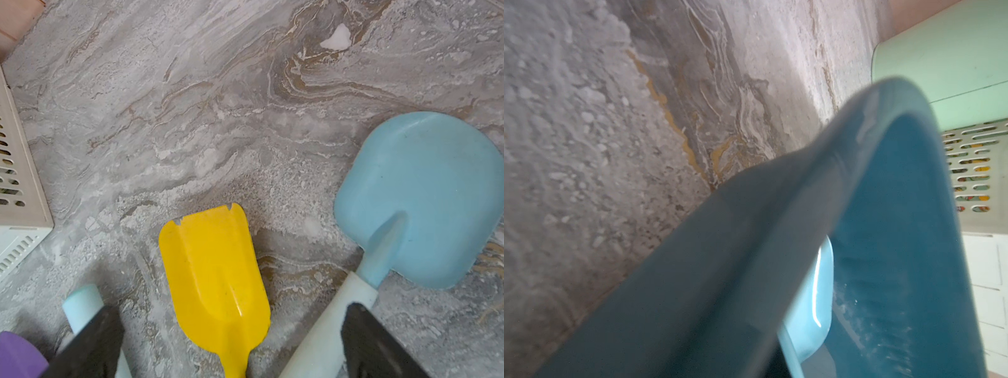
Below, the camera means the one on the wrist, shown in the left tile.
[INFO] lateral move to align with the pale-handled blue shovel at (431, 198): 0.111 metres to the right
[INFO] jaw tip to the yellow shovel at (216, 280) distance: 0.134 metres
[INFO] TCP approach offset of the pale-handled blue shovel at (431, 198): 0.087 metres
